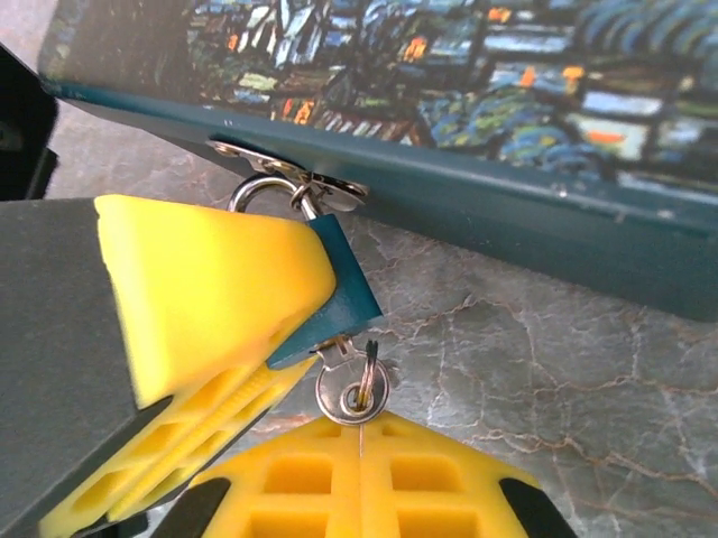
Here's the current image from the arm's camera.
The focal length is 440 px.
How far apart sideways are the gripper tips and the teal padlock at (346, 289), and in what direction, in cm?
0.4 centimetres to the left
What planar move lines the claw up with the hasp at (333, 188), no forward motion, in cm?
0.7 centimetres to the left and 4.6 centimetres up
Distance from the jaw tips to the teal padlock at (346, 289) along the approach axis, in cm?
~0.6 centimetres
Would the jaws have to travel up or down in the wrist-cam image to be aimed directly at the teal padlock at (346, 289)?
Up
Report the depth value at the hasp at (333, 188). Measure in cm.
~9.6 centimetres
